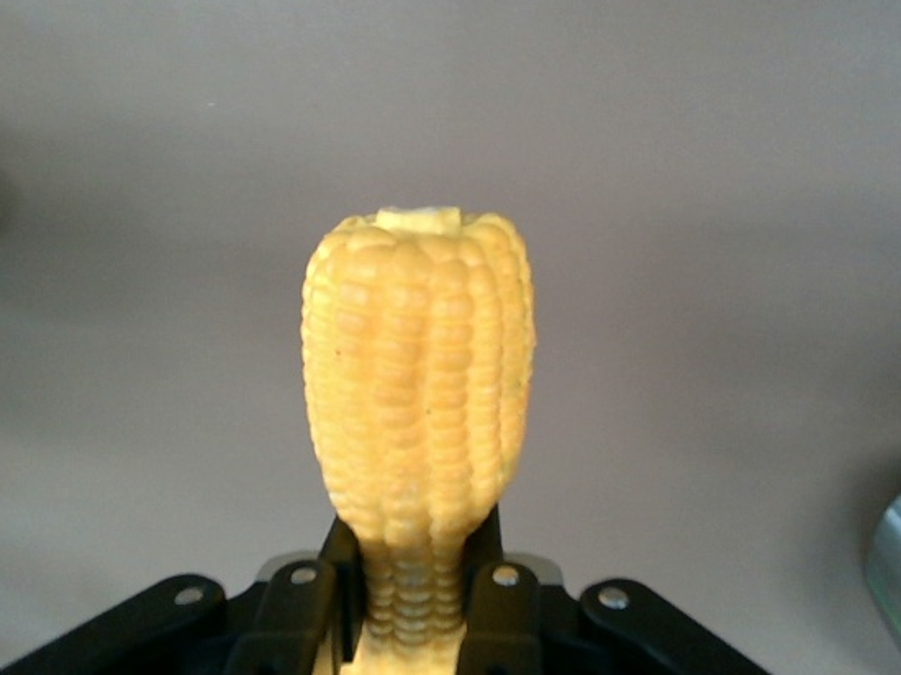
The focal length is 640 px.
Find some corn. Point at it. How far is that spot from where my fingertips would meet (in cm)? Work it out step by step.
Where the fingertips would meet: pixel (424, 529), depth ~ 16.4 cm
Corn: pixel (416, 297), depth ~ 11.1 cm
Forward = object depth - fingertip depth = 11.1 - 16.4 = -5.3 cm
Right of the fingertips ~ 0.2 cm
Down from the fingertips ~ -6.0 cm
Straight-line distance = sqrt(forward**2 + right**2 + down**2) = sqrt((-5.3)**2 + 0.2**2 + (-6.0)**2) = 8.0 cm
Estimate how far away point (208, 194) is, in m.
0.486
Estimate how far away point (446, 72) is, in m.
0.425
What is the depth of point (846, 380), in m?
0.450
